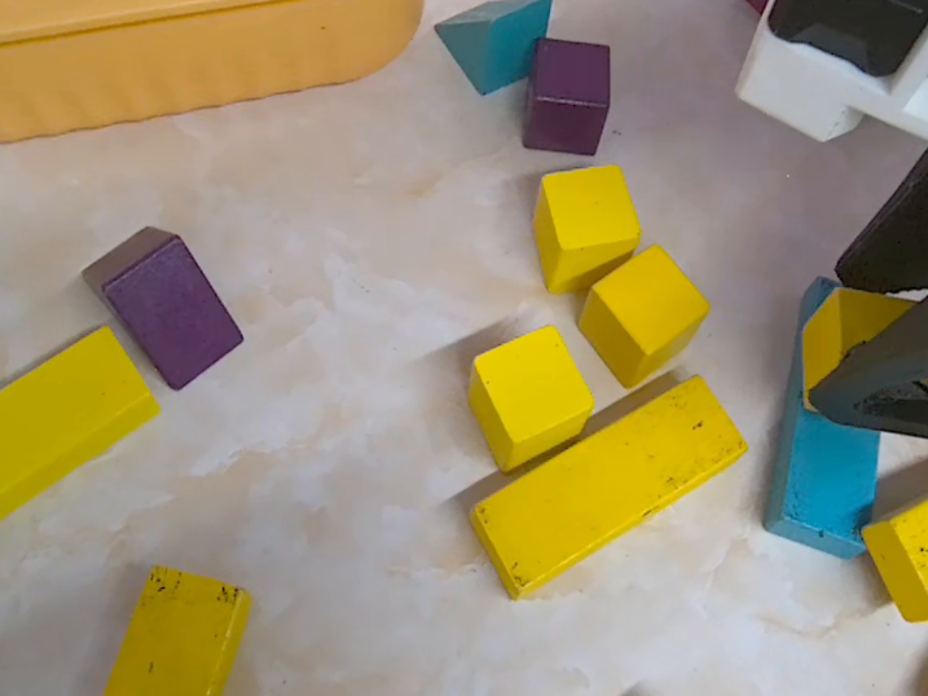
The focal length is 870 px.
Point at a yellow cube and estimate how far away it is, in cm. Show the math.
Position in the image: (646, 308)
Endpoints: (598, 351), (686, 278)
Size in the image = sqrt((686 - 598)^2 + (351 - 278)^2) = 114 px
Physical size: about 3.8 cm
Depth = focal length * physical size / size in the image = 870 * 3.8 / 114 = 29.0 cm
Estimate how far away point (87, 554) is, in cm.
27.0
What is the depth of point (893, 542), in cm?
26.8
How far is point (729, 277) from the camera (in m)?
0.334
